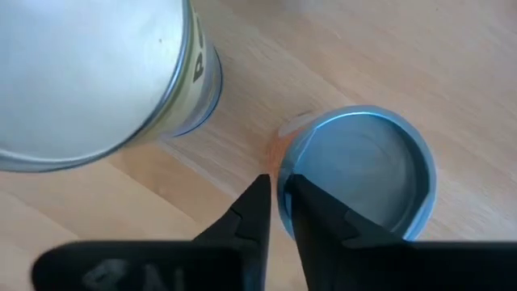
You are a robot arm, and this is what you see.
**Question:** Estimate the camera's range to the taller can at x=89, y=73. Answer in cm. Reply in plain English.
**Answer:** Depth: 6.1 cm.

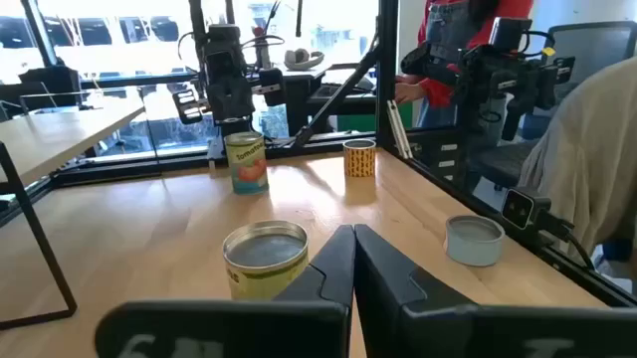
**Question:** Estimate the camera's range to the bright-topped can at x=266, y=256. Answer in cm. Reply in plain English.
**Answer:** Depth: 24.1 cm.

